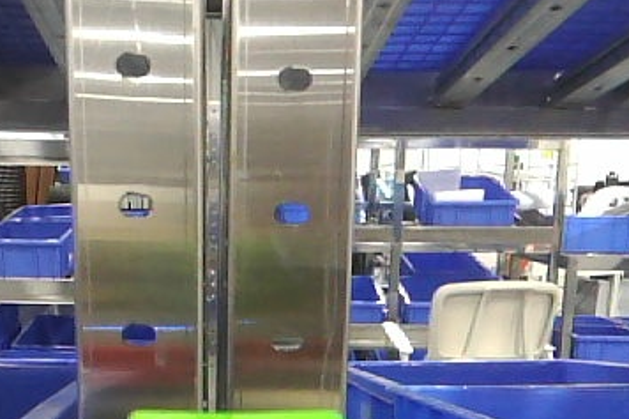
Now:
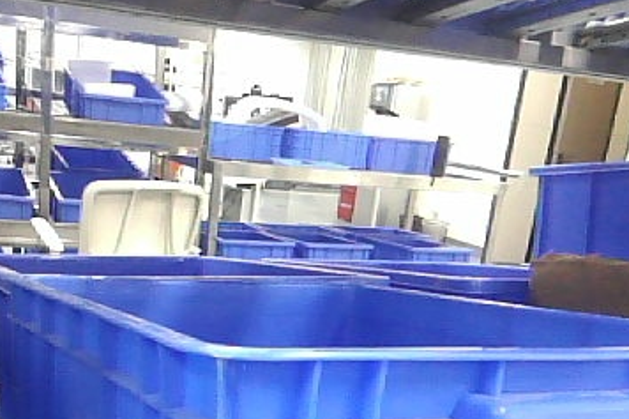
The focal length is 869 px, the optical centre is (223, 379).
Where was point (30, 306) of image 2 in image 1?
[414, 415]
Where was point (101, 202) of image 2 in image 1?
[451, 304]
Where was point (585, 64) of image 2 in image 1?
out of view
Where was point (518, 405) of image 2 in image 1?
out of view
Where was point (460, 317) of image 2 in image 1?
out of view
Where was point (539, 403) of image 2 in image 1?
out of view
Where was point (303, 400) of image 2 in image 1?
out of view
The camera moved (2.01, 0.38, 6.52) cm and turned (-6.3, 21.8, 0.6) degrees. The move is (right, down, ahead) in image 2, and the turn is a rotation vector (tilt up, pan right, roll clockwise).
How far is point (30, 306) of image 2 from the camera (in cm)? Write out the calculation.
Same point in image 1: (414, 415)
Lens distortion: small
Corrected for the turn = (414, 415) rotated by (6.3, -21.8, -0.6) degrees = (79, 318)
Disparity in x = 79 − 30 = 49 px
Pixels from centre = 79 − 223 = -144 px
Depth = (focal length × move right − pixels from centre × move ahead) ÷ disparity = (869 × 2.01 − (-144) × 6.52) ÷ 49 = (1746.69 − (-938.88)) ÷ 49 = 2685.57 ÷ 49 = 54.8 cm
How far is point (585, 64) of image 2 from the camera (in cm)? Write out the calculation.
Same point in image 1: out of view, so can't triangulate
Depth by eye ≈ 132.1 cm
